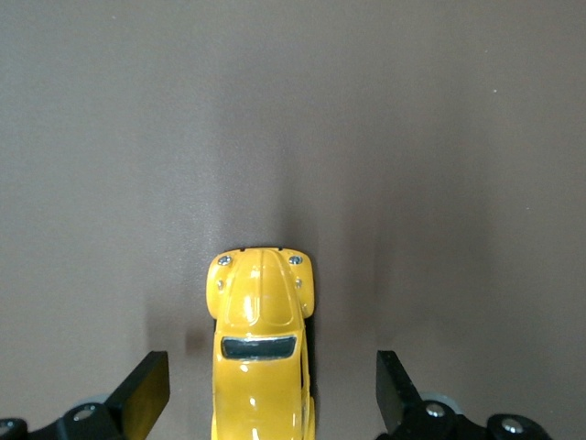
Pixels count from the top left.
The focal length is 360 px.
Along the camera's viewing axis, the car is 5.4 in out.
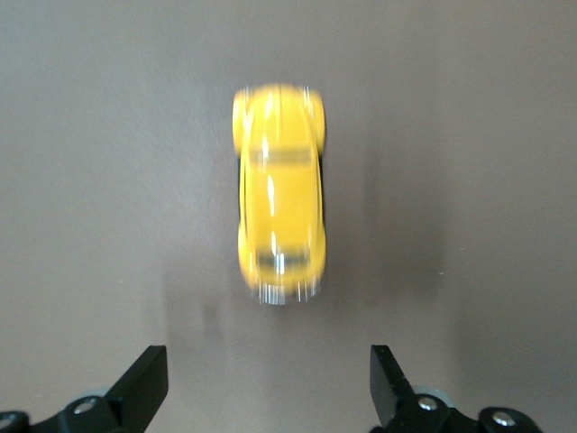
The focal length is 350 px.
Along the camera's viewing axis, the yellow beetle car is 5.9 in out.
